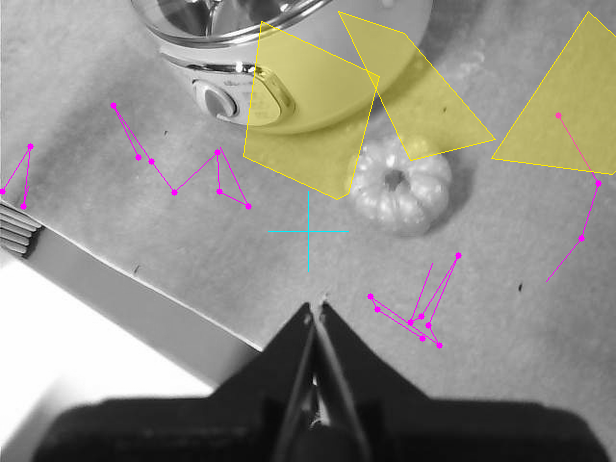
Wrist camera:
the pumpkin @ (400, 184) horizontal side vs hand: right
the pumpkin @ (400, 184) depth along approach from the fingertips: 196 mm
